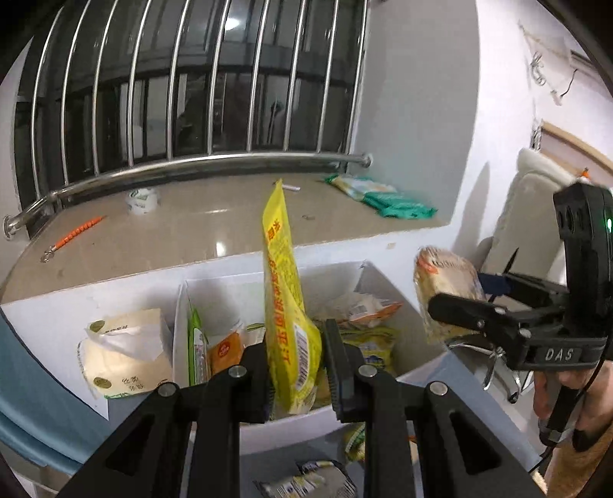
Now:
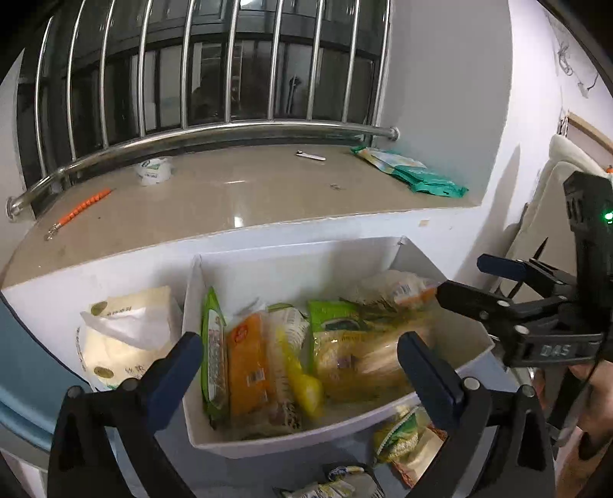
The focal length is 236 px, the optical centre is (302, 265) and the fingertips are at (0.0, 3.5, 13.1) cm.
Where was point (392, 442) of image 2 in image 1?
[359, 440]
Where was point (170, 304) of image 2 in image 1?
[161, 324]
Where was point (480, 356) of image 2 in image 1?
[427, 362]
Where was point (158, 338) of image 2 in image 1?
[152, 353]
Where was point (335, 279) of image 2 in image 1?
[305, 301]
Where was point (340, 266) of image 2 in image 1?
[310, 289]
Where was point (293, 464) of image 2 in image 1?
[272, 461]
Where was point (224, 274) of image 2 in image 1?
[208, 297]
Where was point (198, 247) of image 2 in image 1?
[184, 274]
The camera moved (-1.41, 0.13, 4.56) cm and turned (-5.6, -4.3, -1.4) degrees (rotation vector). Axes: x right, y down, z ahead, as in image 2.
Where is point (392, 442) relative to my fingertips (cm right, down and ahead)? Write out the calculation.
Match in image 1: (359, 440)
Lens distortion: too large to triangulate
Depth by eye ≈ 17.8 cm
Right of the camera ≈ 9.2 cm
Down from the camera ≈ 18.1 cm
From the fingertips = (right, down, depth) - fingertips = (9.2, 18.1, 17.8) - (0.0, 3.5, 13.1) = (9.2, 14.6, 4.7) cm
Between the fingers? no
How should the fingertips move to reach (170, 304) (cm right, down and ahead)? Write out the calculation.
Match in image 1: (161, 324)
Lens distortion: too large to triangulate
Depth by eye ≈ 24.3 cm
Right of the camera ≈ -15.5 cm
Down from the camera ≈ 4.6 cm
From the fingertips = (right, down, depth) - fingertips = (-15.5, 4.6, 24.3) - (0.0, 3.5, 13.1) = (-15.5, 1.1, 11.2) cm
Between the fingers? no
